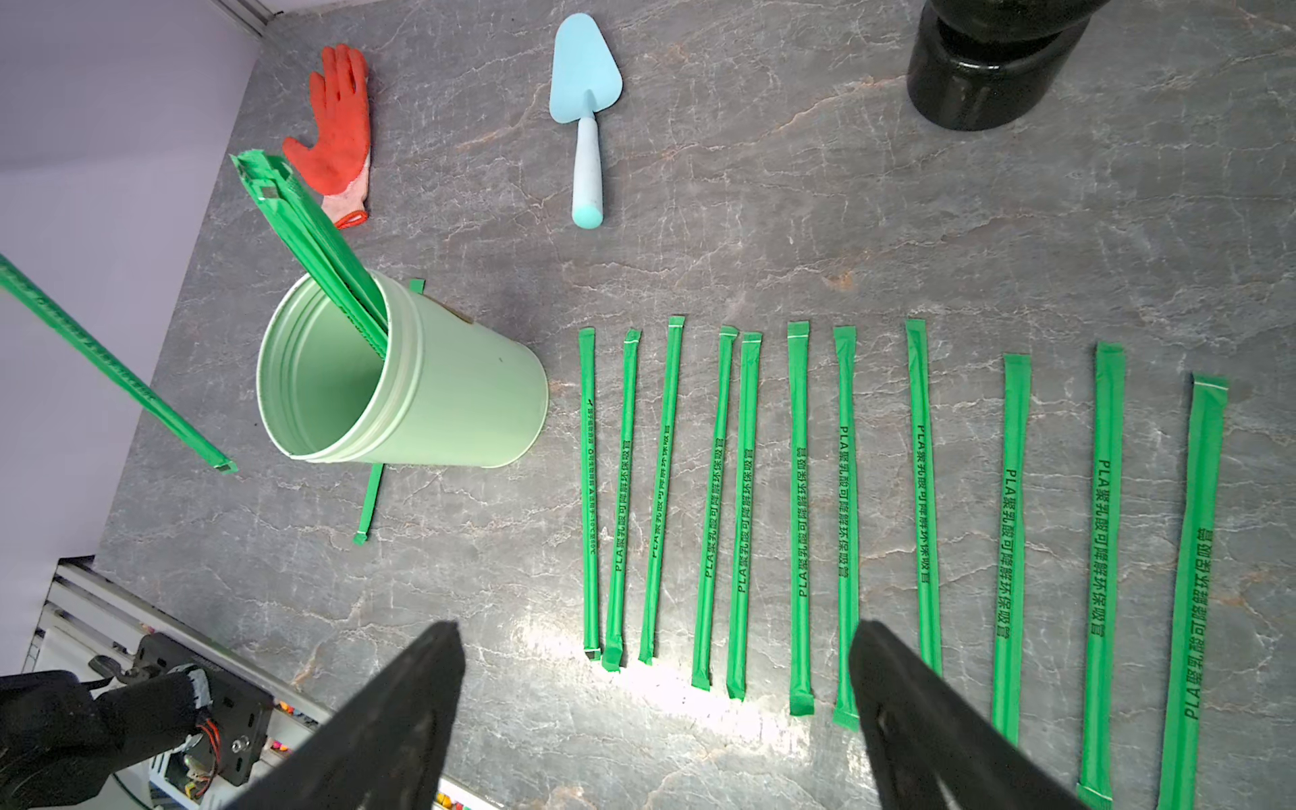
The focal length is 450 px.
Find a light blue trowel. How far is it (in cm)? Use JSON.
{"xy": [582, 91], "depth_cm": 41.7}
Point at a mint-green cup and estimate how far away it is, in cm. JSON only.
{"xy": [452, 403], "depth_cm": 29.2}
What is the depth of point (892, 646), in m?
0.083
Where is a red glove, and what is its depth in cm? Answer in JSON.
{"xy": [330, 164], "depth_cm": 51.6}
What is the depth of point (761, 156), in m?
0.361
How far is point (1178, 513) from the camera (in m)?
0.248
